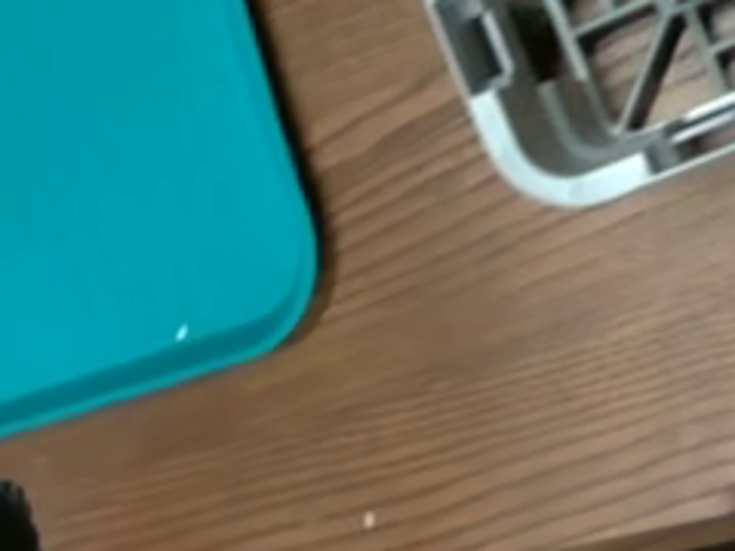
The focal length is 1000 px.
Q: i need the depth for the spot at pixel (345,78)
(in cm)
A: The spot at pixel (345,78) sits about 40.5 cm away.
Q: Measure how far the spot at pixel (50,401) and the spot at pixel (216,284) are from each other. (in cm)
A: ~10.6 cm
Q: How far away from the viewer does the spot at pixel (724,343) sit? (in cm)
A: Its depth is about 35.5 cm.
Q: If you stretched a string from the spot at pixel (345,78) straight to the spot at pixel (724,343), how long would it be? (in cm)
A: Around 18.1 cm, point to point.
